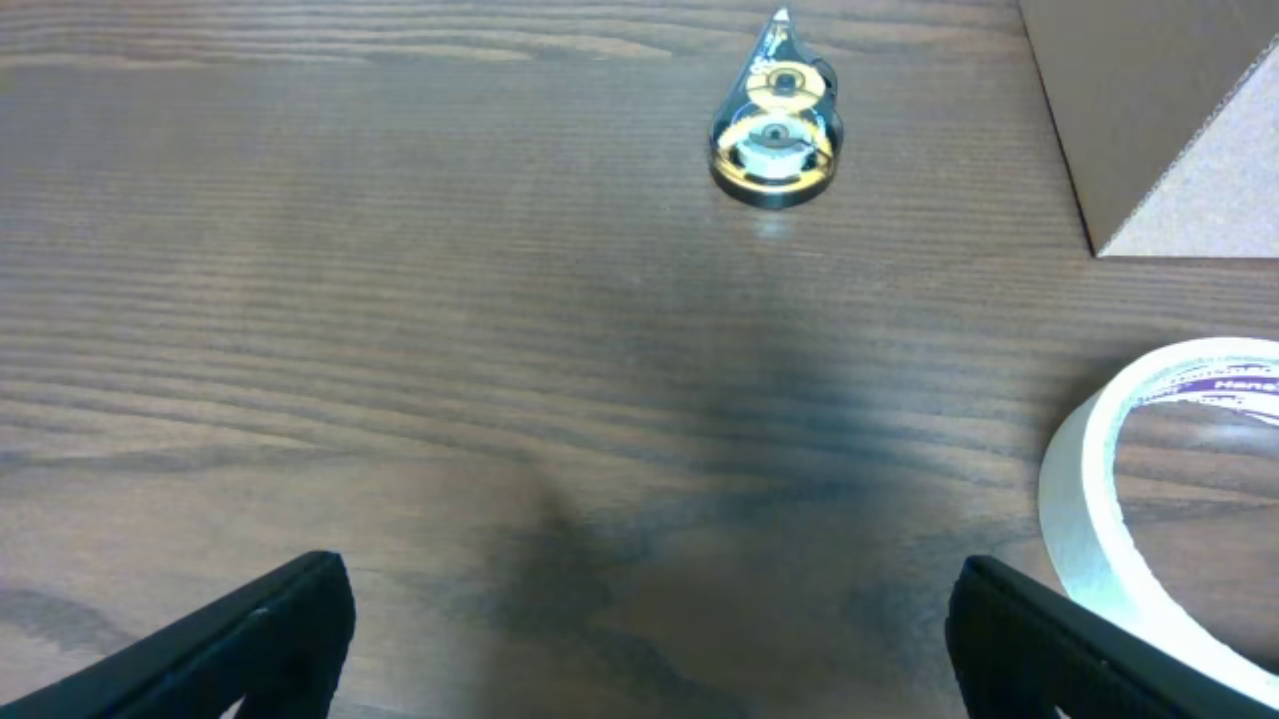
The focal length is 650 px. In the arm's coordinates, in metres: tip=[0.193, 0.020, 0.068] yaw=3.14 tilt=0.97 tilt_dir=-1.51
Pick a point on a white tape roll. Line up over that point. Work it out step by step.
White tape roll: at (1220, 370)
Where the gripper would land: (668, 645)
Error right in the picture ≈ 0.145 m
Error up in the picture ≈ 0.063 m
Picture right, in the arm's axes = (cos(yaw), sin(yaw)) = (cos(3.14), sin(3.14)) = (-1.000, 0.002)
Picture up, in the arm's axes = (-sin(yaw), cos(yaw)) = (-0.002, -1.000)
Move = error right × picture right + error up × picture up = 0.145 × (-1.000, 0.002) + 0.063 × (-0.002, -1.000) = (-0.145, -0.063) m
Target = tip + move = (0.193, 0.020) + (-0.145, -0.063) = (0.048, -0.043) m
Length of the move = √((-0.145)² + (-0.063)²) = 0.158 m
Already lined up (within 0.02 m)? 0.158 ≥ 0.02, so no
